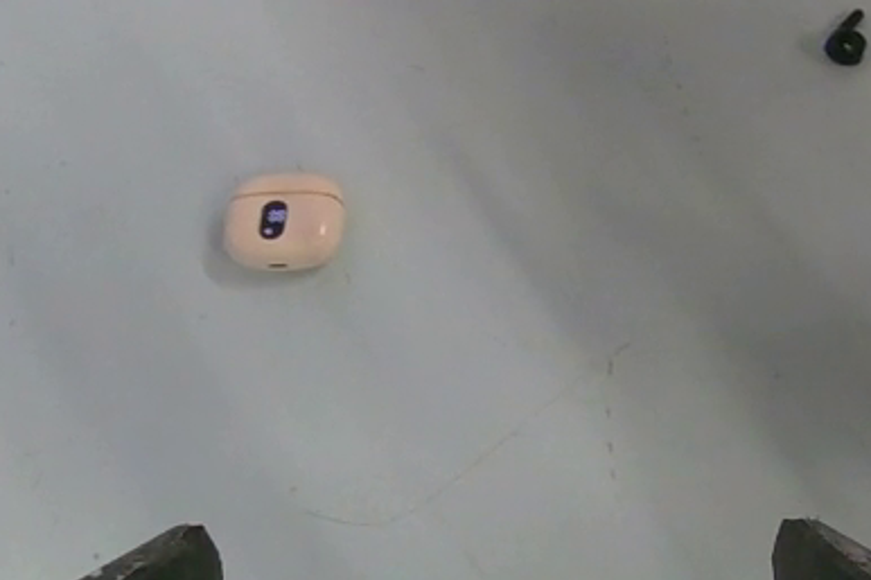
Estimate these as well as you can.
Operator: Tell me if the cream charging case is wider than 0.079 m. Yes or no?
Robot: no
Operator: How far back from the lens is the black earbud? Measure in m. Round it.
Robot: 0.43 m
